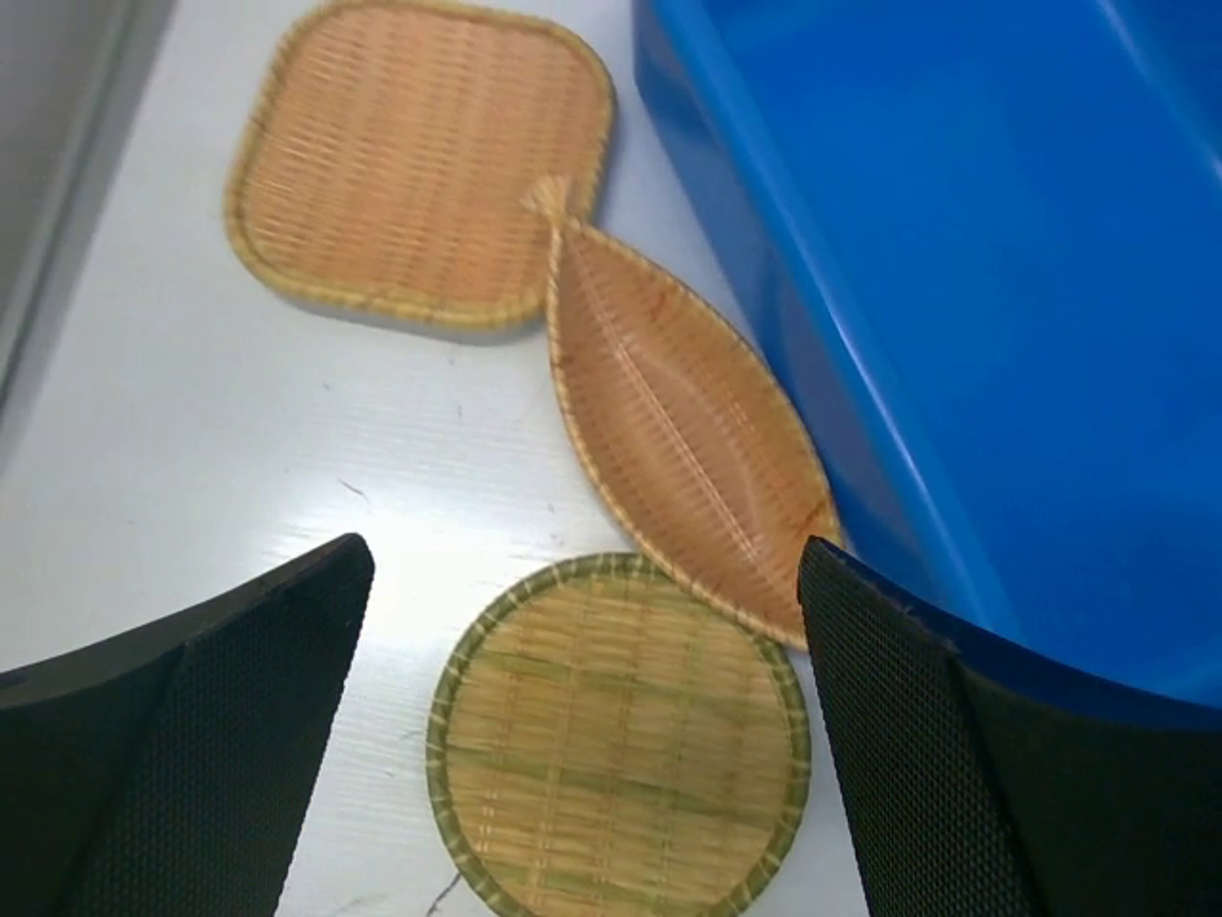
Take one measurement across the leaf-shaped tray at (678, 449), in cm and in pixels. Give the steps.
True size ≈ 10.6 cm
Edge pixels: (598, 491), (766, 369)
Size in pixels = √((766 - 598)² + (491 - 369)²) = 208 px
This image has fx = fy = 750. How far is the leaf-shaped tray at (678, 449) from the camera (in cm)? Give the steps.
Depth = focal length · true size / size in pixels = 750 · 10.6 / 208 = 38.2 cm
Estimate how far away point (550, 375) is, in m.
0.406
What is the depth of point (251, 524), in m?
0.382
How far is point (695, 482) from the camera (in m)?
0.388
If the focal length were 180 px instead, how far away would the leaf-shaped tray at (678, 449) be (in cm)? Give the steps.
Depth = focal length · true size / size in pixels = 180 · 10.6 / 208 = 9.2 cm
